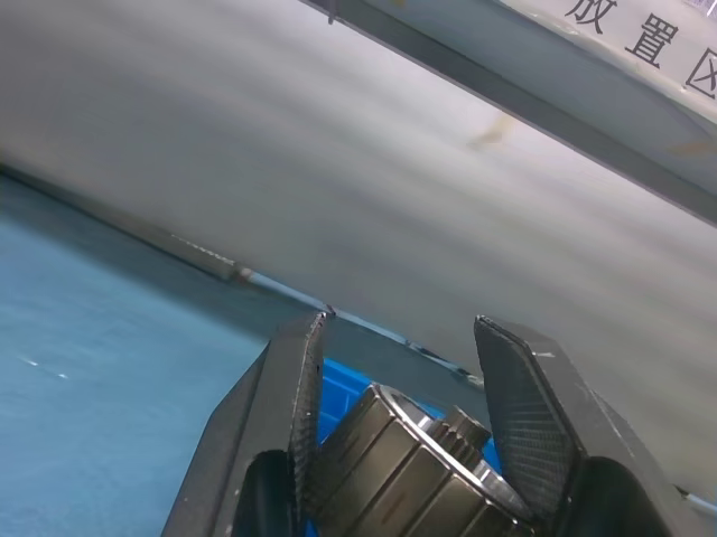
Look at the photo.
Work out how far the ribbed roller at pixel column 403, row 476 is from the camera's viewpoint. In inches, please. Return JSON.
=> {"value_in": 2.7}
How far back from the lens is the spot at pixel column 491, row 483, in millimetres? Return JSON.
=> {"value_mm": 68}
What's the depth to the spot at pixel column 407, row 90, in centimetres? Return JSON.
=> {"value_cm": 64.0}
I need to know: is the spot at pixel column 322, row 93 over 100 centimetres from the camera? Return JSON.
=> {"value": false}
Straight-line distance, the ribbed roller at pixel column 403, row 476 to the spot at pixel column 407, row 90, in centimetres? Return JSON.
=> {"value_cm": 65.0}
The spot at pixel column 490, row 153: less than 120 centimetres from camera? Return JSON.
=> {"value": true}
